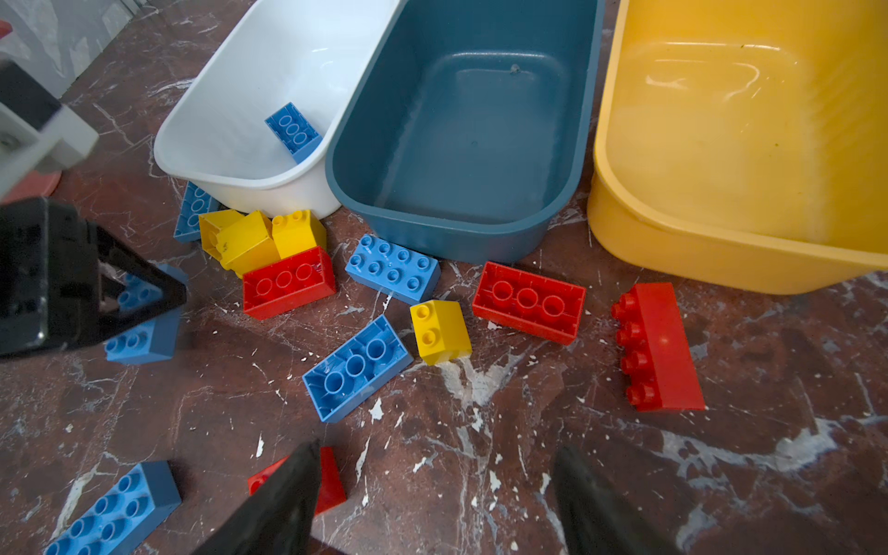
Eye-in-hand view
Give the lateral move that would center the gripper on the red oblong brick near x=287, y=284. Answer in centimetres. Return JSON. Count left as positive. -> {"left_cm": 11.0}
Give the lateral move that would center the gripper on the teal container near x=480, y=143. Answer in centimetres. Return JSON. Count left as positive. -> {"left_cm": -3.9}
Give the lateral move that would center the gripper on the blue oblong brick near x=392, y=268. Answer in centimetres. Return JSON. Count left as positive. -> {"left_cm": 3.1}
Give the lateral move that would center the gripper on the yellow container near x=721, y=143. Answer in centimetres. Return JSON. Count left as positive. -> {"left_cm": -22.0}
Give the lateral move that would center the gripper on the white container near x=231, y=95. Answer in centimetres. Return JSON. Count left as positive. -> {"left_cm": 19.8}
